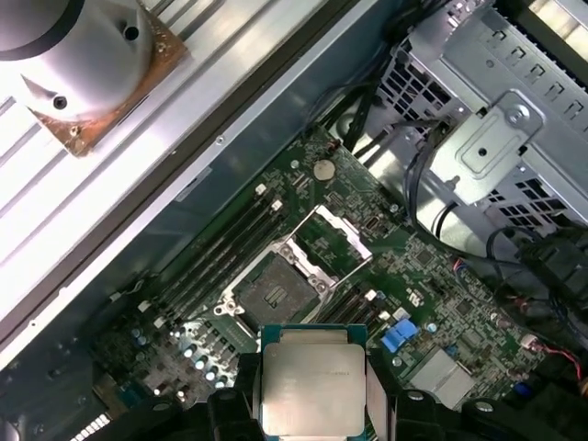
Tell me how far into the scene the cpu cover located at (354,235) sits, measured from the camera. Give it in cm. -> 33.3 centimetres
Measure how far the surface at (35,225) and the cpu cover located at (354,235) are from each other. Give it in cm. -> 31.5 centimetres
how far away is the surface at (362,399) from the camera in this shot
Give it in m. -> 0.149 metres
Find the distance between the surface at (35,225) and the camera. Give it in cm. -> 36.2 centimetres
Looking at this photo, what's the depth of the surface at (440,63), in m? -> 0.265 metres
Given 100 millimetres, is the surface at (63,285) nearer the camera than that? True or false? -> false
